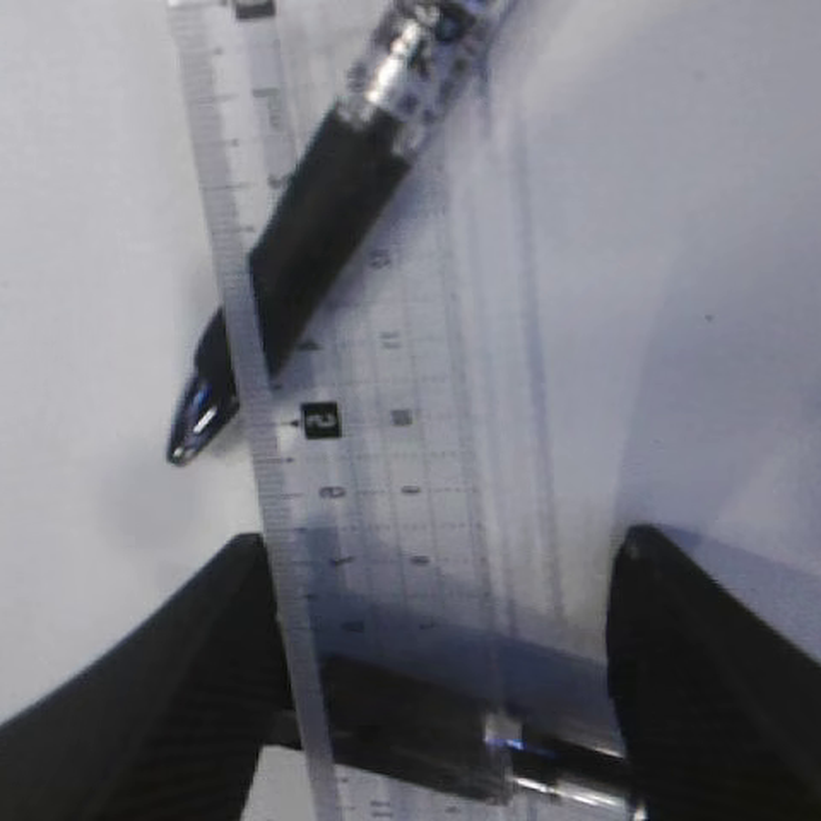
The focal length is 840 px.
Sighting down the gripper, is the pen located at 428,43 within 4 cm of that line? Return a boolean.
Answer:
False
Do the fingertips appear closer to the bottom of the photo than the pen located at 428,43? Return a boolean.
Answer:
True.
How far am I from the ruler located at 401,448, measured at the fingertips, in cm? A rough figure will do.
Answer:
~2 cm.
